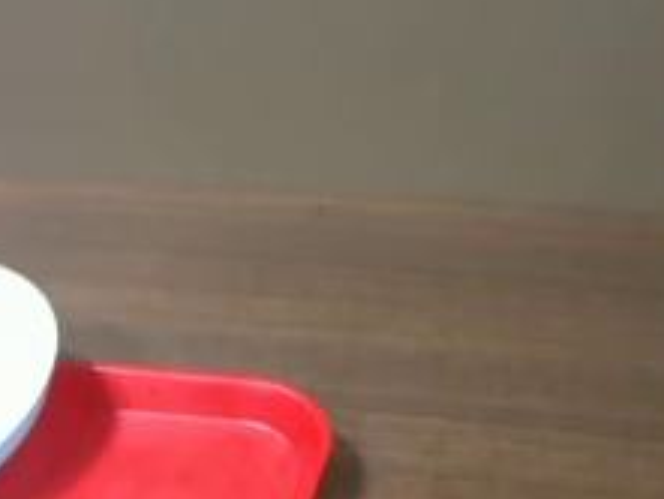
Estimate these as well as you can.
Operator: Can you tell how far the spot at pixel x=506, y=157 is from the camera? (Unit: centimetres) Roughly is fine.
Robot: Its depth is about 60 centimetres.
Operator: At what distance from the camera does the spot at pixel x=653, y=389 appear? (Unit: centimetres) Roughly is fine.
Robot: I'd estimate 42 centimetres.
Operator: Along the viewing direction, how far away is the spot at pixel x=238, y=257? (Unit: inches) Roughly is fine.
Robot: I'd estimate 22 inches.
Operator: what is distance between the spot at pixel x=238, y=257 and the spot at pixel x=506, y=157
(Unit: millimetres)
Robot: About 177 millimetres.
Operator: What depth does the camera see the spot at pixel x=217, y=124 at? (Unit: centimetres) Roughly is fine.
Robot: It's roughly 64 centimetres from the lens.
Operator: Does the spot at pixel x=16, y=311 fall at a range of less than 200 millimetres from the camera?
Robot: no
